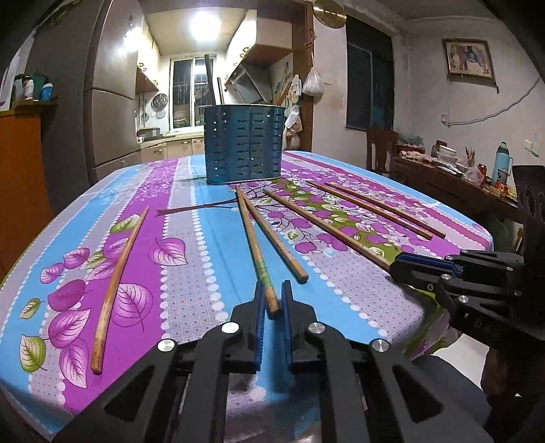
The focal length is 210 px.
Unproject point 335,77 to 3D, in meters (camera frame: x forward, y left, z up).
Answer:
(1.380, -0.541, 1.319)

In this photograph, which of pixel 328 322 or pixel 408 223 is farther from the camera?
pixel 408 223

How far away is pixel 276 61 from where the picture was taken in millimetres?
1730

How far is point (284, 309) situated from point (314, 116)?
1.729 m

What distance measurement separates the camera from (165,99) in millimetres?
2613

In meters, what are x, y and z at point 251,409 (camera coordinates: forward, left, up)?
(0.069, 0.009, -0.080)

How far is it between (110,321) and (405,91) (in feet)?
9.341

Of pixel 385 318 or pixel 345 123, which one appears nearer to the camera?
pixel 385 318

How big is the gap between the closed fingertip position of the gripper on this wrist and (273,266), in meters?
0.032

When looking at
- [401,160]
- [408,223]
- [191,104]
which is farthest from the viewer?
[191,104]

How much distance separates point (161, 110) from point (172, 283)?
368.4cm

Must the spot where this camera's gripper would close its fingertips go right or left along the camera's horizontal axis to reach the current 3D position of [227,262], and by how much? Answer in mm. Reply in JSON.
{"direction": "left", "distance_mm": 35}

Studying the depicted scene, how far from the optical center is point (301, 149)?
1.667 m

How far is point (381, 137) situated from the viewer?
5.746 ft

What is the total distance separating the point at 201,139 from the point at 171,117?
0.852m

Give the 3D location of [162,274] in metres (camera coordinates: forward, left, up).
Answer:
(0.146, 0.085, -0.033)

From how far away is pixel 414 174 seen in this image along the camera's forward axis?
3.105ft

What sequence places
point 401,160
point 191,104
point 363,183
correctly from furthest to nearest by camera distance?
1. point 191,104
2. point 401,160
3. point 363,183

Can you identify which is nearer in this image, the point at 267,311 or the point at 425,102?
the point at 267,311

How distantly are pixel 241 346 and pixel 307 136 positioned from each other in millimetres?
1743

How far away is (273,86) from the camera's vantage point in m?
1.995

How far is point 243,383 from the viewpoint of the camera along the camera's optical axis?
0.079 metres

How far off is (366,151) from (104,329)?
2.222 metres

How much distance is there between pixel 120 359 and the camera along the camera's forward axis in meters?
0.077

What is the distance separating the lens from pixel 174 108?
284.2cm

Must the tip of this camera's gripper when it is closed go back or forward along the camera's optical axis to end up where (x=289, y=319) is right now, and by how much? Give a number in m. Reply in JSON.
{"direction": "back", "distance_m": 0.044}

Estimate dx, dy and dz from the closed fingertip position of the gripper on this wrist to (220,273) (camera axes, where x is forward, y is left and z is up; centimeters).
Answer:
(2.1, 3.8, 0.4)
